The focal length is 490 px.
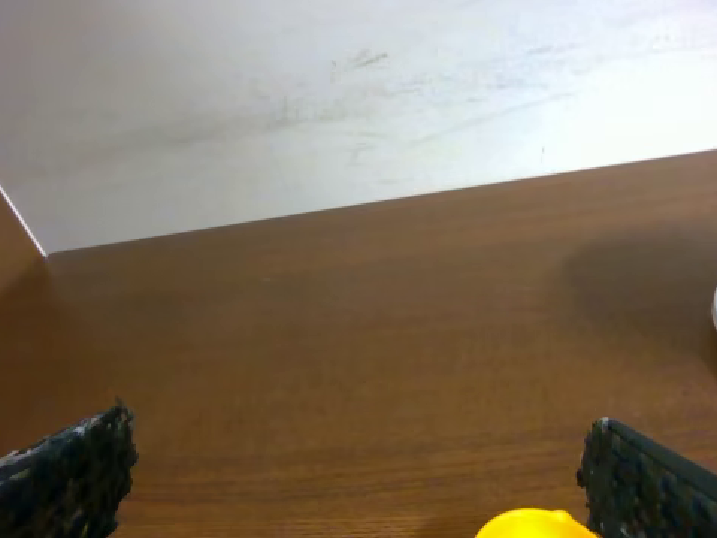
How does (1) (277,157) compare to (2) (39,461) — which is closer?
(2) (39,461)

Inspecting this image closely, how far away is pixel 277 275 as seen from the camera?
50.9 cm

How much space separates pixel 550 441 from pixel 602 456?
0.669 feet

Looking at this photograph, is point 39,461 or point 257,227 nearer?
point 39,461

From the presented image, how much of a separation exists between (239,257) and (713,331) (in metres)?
0.451

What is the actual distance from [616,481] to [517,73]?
0.530m

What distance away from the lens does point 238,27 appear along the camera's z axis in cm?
52.9

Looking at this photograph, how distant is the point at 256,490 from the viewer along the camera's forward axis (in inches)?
11.34

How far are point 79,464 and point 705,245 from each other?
18.50 inches

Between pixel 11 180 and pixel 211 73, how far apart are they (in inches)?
12.74

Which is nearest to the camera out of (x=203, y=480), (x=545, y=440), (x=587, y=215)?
(x=545, y=440)

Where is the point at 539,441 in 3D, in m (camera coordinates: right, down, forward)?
(0.105, 0.099, 0.276)

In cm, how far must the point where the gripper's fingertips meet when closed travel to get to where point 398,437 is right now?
21.9

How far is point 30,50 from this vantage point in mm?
558

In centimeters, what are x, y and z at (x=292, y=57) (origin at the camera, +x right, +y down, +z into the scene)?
(-7.4, -23.6, 54.1)

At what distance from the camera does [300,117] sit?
576mm

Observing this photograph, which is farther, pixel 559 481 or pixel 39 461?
pixel 559 481

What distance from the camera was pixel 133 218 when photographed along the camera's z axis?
665 millimetres

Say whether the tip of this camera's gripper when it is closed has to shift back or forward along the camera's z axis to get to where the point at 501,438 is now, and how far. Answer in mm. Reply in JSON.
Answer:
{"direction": "forward", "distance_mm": 189}

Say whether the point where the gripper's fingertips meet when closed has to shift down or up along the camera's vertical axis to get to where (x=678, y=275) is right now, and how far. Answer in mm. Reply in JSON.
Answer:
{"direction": "up", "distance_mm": 29}

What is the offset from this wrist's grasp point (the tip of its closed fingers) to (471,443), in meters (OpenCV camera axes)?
(0.066, 0.069, 0.190)

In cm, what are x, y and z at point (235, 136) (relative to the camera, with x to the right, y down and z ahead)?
(-15.0, -16.2, 59.5)

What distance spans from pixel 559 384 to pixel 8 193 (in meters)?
0.718

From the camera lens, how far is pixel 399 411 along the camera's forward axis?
318 millimetres

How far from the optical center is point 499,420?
29.5 cm

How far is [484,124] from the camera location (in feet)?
1.855

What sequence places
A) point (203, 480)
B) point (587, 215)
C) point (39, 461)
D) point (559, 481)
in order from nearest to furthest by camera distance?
1. point (39, 461)
2. point (559, 481)
3. point (203, 480)
4. point (587, 215)
